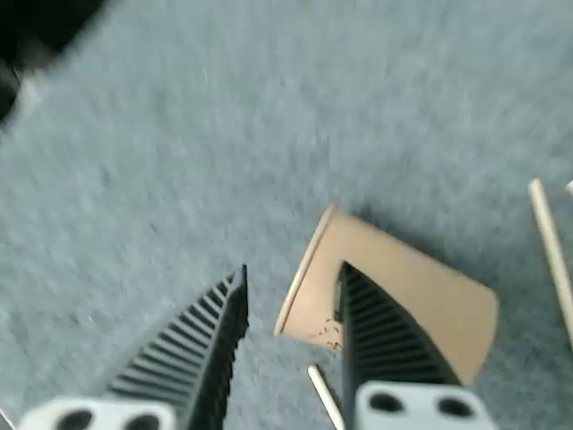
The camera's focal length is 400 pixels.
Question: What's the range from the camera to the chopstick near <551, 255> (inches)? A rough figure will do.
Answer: 9 inches

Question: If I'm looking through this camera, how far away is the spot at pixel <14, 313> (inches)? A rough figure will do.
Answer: 11 inches

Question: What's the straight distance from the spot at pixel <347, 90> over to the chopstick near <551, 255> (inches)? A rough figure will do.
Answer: 6 inches

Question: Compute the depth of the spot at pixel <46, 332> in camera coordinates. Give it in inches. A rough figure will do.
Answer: 10 inches

